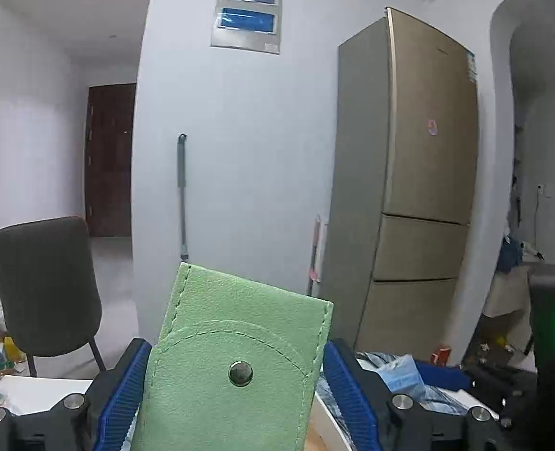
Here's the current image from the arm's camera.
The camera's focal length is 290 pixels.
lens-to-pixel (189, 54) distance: 116 cm
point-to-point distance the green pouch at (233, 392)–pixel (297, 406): 3 cm
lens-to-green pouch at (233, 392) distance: 10 cm
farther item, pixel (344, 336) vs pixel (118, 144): Pixel (118, 144)
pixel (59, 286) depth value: 78 cm
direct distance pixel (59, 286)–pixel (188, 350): 98 cm
